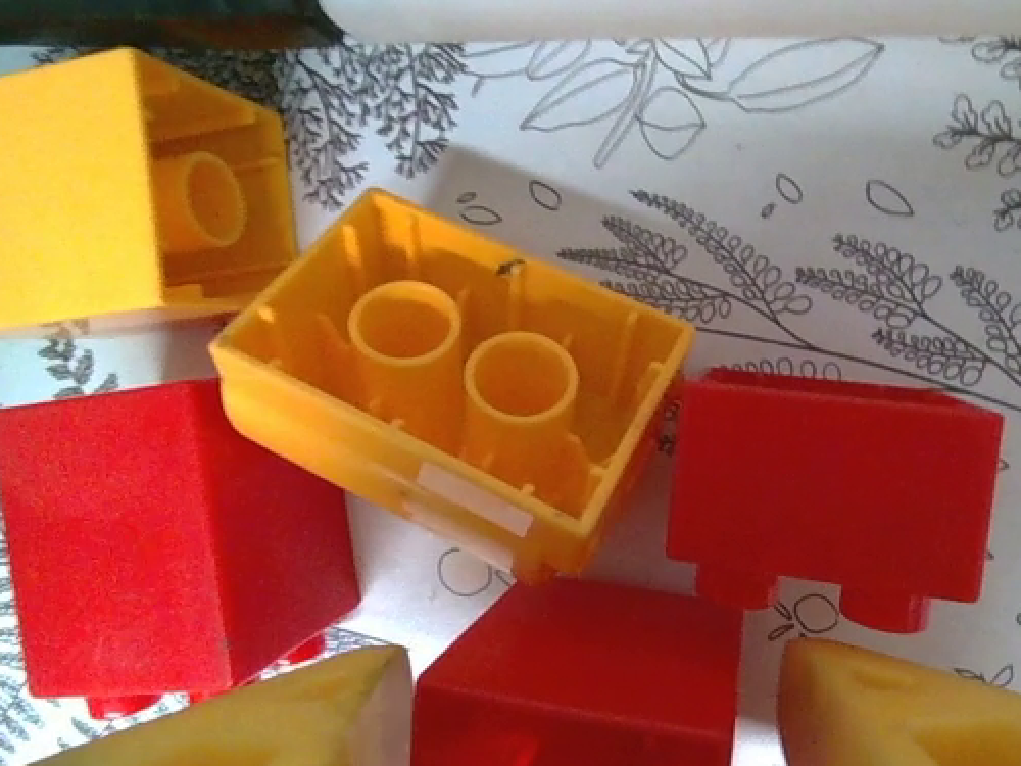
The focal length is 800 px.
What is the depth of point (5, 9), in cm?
9.8
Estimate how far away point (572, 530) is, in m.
0.081
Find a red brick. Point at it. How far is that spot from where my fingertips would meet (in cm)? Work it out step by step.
Where the fingertips would meet: pixel (598, 679), depth ≈ 9.3 cm
Red brick: pixel (572, 703), depth ≈ 7.9 cm
Ahead = object depth − fingertip depth = 7.9 − 9.3 = -1.4 cm
Right of the fingertips ≈ -0.3 cm
Down from the fingertips ≈ -0.3 cm
Total distance = √(ahead² + right² + down²) = √((-1.4)² + (-0.3)² + (-0.3)²) = 1.5 cm
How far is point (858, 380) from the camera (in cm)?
10.9
